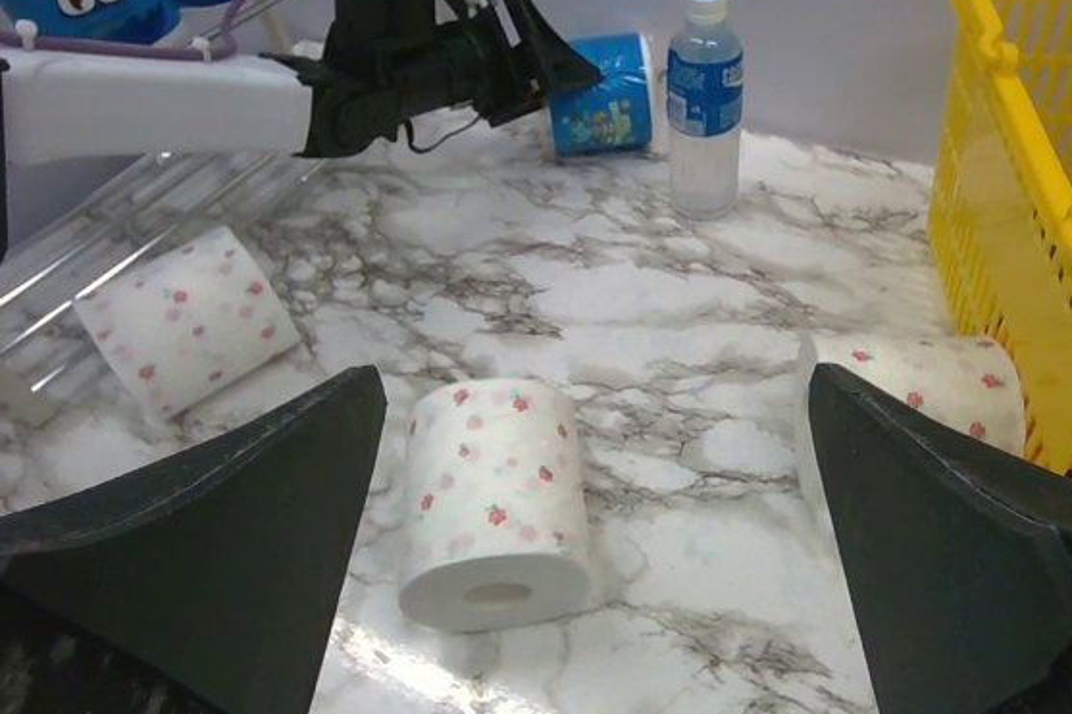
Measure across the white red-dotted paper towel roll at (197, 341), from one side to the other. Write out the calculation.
Real size ≈ 10.2 cm
Edge pixels: (152, 261), (223, 385)
Size in pixels = √((223 − 152)² + (385 − 261)²) = 143 px
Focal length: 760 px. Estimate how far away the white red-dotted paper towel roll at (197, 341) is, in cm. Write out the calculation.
Depth = focal length × real size / size in pixels = 760 × 10.2 / 143 = 54.2 cm
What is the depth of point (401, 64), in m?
0.557
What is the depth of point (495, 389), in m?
0.459
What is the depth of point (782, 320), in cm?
62.0
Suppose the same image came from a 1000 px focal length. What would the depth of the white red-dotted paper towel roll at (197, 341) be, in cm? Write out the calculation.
Depth = focal length × real size / size in pixels = 1000 × 10.2 / 143 = 71.3 cm
